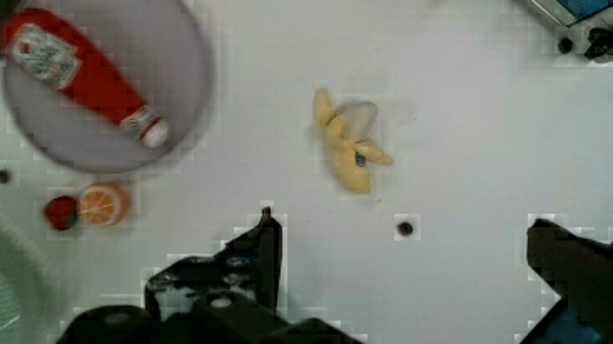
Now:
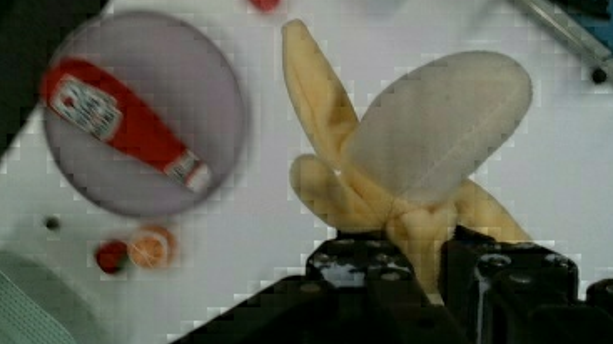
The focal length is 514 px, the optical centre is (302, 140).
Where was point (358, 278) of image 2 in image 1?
on the gripper
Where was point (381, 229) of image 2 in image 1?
moved
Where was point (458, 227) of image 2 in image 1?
on the gripper
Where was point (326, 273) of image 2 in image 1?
on the gripper
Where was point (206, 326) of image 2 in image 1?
on the gripper
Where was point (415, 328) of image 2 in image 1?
on the gripper
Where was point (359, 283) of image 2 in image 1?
on the gripper
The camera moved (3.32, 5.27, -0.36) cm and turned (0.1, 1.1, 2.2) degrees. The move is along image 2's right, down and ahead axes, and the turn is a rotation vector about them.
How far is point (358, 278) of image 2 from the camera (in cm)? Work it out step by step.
In image 1: it moves with the camera, so can't triangulate
Depth by eye ≈ 11.2 cm
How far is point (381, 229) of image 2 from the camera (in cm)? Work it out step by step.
In image 1: it moved, so can't triangulate
Depth by eye ≈ 15.7 cm
